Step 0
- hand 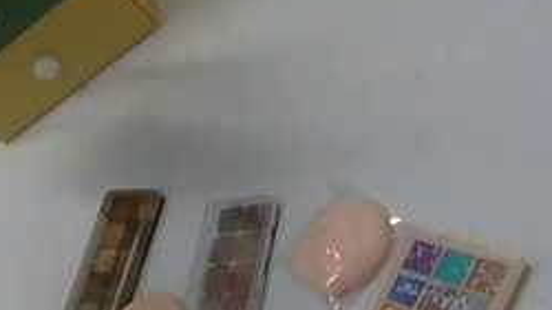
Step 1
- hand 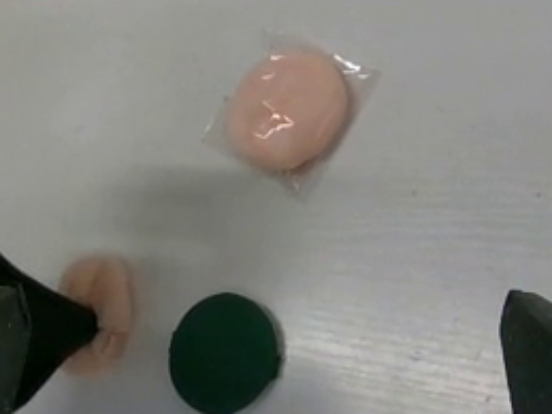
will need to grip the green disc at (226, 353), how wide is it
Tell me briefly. Probably around 5.3 cm.
